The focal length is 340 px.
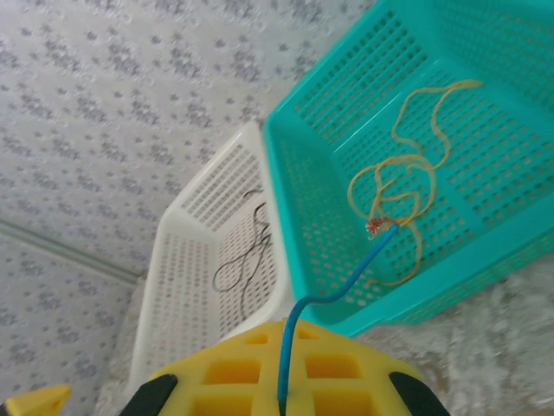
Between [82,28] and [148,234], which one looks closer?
[82,28]

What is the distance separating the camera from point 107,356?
0.795 metres

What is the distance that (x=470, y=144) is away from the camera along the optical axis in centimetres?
33.2

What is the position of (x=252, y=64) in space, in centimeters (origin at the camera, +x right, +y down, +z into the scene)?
(-3.7, -20.3, 47.6)

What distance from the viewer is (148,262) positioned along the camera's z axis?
88.0 cm

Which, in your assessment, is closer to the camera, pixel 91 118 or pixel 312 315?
pixel 312 315

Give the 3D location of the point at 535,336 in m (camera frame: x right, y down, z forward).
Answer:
(0.174, 0.087, 0.226)

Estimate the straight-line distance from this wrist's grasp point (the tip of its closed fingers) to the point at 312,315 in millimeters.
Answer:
153

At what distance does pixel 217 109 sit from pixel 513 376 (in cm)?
48.0

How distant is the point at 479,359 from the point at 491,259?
117mm

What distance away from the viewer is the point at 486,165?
0.309 m

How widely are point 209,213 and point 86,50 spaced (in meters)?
0.307

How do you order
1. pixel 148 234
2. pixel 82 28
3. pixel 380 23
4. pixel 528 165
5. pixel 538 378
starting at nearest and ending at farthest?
1. pixel 538 378
2. pixel 528 165
3. pixel 380 23
4. pixel 82 28
5. pixel 148 234

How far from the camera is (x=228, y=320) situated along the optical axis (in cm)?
48.6

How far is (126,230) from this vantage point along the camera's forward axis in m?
0.782

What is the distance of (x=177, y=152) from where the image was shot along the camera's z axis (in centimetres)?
59.9

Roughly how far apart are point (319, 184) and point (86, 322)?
0.703 meters

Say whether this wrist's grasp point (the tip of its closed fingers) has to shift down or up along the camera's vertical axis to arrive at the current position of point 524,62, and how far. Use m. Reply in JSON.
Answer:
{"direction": "up", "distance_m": 0.156}

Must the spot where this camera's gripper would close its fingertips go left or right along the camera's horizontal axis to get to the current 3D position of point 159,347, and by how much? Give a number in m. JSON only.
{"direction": "left", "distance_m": 0.154}

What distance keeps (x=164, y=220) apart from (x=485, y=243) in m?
0.525

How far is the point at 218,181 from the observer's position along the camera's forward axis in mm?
579

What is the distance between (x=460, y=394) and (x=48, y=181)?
74.9 cm

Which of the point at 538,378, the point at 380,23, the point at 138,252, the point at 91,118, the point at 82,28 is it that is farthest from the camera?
the point at 138,252

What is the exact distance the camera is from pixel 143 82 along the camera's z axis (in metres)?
0.501

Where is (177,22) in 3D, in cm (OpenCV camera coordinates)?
(-13.2, -24.1, 43.6)

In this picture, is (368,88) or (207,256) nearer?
(368,88)

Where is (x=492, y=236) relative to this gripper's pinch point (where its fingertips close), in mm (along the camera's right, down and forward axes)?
(111, -21, 82)
